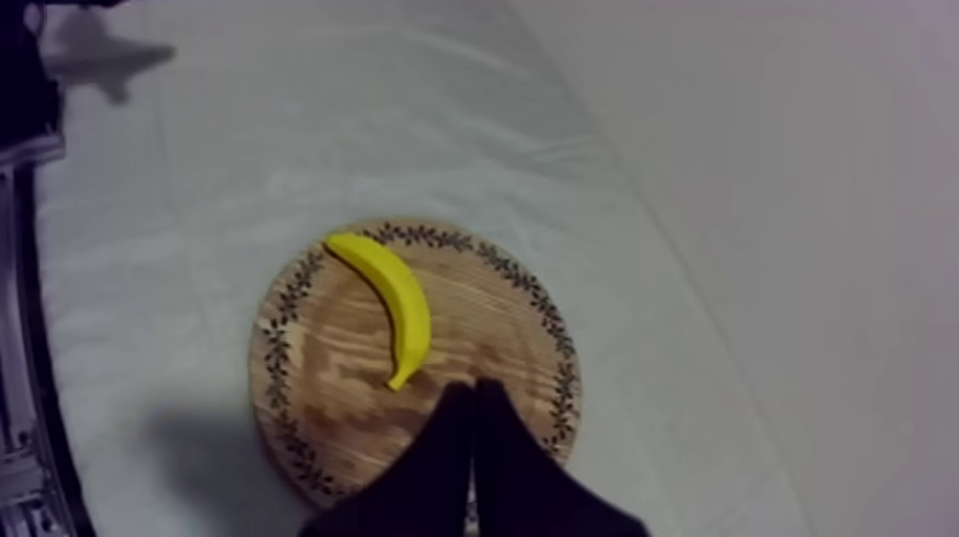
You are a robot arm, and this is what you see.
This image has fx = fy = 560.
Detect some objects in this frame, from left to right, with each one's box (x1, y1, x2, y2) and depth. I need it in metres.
1. round wooden board: [248, 220, 581, 508]; 0.449 m
2. yellow banana: [324, 233, 431, 391]; 0.470 m

